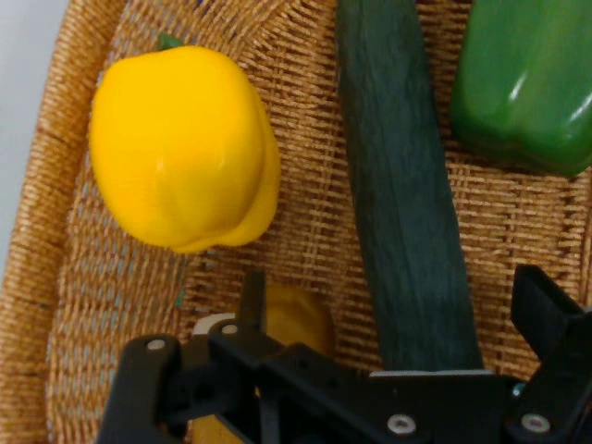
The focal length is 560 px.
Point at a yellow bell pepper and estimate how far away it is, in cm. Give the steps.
Position in the image: (180, 149)
Edge pixels: (163, 50), (203, 249)
Apparent size = √((203 - 163)² + (249 - 50)²) = 203 px
True size ≈ 8.1 cm
Distance from the camera = focal length · true size / apparent size = 560 · 8.1 / 203 = 22.3 cm
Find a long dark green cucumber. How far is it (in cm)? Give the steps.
Position in the image: (398, 167)
Edge pixels: (353, 194), (448, 177)
Apparent size = √((448 - 353)² + (194 - 177)²) = 97 px
True size ≈ 3.7 cm
Distance from the camera = focal length · true size / apparent size = 560 · 3.7 / 97 = 21.4 cm
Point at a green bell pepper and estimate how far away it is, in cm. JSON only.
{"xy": [531, 74], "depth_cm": 18.8}
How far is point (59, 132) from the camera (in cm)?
23.1
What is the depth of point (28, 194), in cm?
22.4
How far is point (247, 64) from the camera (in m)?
0.279
